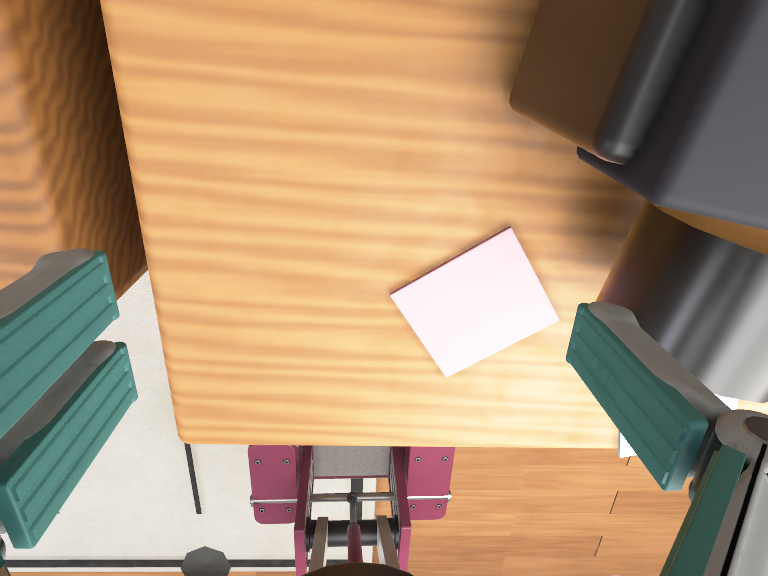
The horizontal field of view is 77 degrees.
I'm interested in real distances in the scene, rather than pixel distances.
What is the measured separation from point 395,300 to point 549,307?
0.347 feet

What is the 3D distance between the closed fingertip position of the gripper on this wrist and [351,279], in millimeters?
192

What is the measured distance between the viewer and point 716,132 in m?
0.14

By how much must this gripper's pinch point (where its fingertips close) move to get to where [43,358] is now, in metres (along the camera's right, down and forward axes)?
(-0.059, 0.003, -0.036)

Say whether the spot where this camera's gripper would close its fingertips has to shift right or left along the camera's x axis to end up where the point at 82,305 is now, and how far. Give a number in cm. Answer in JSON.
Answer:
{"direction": "left", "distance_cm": 5.9}

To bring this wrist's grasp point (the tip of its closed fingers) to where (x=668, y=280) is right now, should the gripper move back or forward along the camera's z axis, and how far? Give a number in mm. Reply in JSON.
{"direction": "forward", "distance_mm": 95}

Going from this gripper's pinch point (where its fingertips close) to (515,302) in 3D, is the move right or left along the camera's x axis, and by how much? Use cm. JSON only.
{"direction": "right", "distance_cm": 9.7}

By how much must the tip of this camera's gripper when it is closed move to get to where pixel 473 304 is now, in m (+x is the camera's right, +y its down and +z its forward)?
(0.069, 0.000, 0.198)

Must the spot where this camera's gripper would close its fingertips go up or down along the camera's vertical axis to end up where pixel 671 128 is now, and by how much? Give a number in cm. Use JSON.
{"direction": "up", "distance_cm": 6.0}

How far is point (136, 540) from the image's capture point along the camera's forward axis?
1919 millimetres

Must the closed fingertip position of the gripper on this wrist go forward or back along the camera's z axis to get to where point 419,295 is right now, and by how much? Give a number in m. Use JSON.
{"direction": "forward", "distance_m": 0.193}

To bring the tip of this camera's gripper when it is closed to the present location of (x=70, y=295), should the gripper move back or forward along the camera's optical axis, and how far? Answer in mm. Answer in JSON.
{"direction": "back", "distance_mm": 29}

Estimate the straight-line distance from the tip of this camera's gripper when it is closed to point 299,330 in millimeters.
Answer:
214

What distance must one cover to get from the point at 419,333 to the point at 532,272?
0.283ft

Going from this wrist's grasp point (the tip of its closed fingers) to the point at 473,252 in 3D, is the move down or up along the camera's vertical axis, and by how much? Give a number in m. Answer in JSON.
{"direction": "up", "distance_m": 0.034}

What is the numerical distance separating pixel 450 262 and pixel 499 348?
0.253ft

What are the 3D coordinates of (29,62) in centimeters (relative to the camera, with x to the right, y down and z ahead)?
(-20.2, -12.8, 27.7)

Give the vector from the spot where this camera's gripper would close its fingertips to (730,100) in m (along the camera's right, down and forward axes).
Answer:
(0.106, -0.064, 0.006)

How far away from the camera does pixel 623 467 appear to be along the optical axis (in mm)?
1853

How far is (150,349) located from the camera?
5.061 feet
